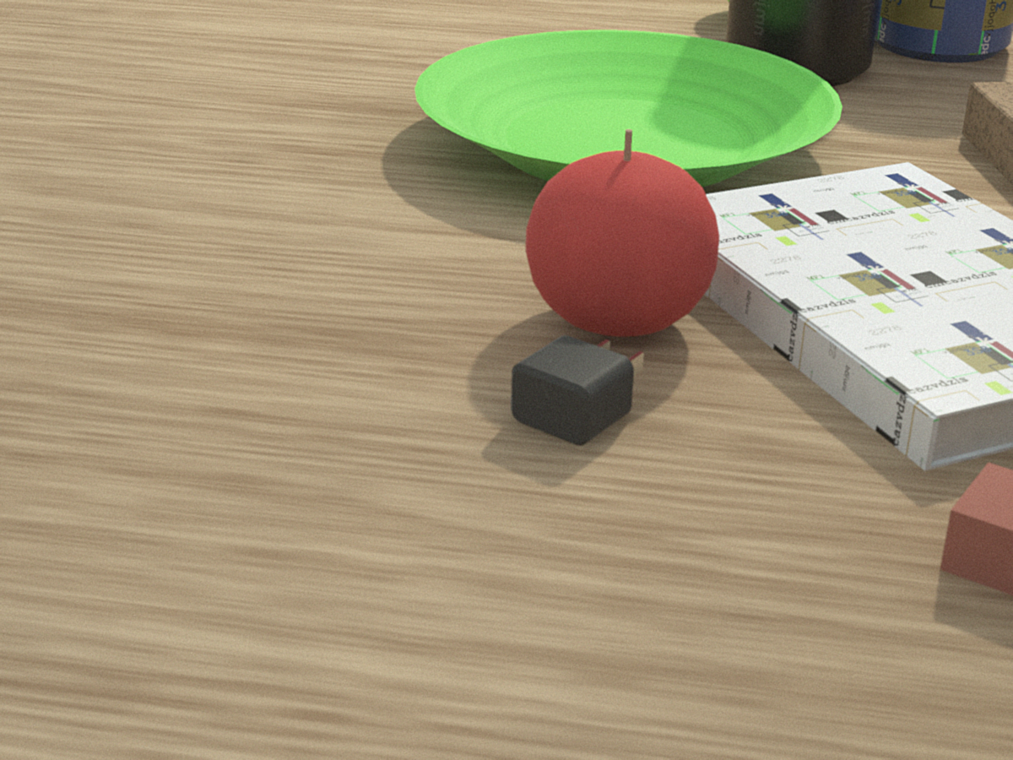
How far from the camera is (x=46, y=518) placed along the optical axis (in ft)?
1.439

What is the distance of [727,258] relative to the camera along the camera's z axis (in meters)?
0.554

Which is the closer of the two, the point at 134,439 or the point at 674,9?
the point at 134,439

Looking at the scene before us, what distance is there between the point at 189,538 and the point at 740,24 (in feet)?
1.486

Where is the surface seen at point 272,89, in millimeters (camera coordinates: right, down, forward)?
(-111, -138, 758)

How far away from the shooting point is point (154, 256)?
59.0cm

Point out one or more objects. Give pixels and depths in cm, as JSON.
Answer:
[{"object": "plate", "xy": [622, 90], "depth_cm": 74.8}, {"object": "book", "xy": [881, 301], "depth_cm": 52.7}]

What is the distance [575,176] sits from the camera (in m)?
0.518

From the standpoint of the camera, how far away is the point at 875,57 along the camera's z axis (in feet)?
2.701

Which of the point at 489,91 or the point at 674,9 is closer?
the point at 489,91

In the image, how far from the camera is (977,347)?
19.64 inches

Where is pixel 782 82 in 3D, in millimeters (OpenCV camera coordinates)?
(125, -135, 722)

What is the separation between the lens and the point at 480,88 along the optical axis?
0.723m

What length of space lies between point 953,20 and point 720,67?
5.51 inches

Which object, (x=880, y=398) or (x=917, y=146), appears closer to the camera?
(x=880, y=398)

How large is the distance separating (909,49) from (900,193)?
234mm

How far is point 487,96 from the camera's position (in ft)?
2.367

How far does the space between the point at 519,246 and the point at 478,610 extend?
0.747 feet
